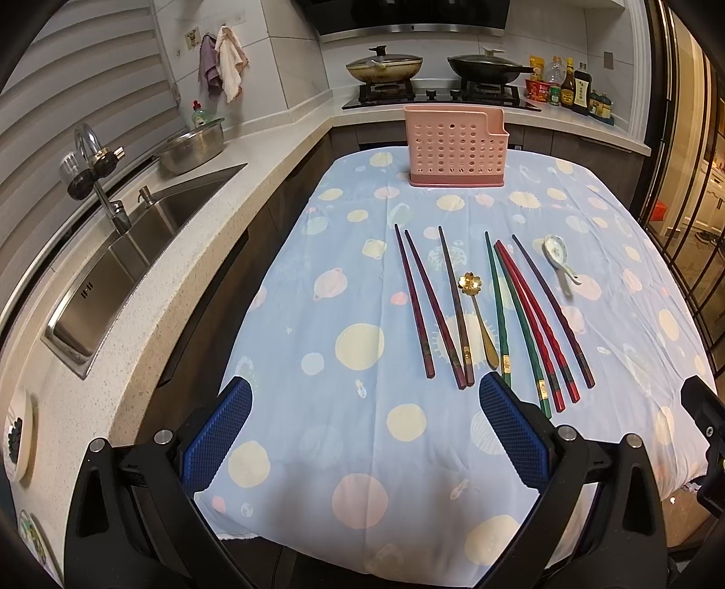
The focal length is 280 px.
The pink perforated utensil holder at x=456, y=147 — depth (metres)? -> 0.411 metres
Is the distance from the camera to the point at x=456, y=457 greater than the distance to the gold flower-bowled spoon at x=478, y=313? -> no
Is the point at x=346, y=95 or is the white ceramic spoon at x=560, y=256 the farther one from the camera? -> the point at x=346, y=95
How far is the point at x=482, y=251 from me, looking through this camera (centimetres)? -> 34.5 centimetres
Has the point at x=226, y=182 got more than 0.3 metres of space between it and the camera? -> yes
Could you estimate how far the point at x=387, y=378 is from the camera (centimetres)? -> 25.2 centimetres
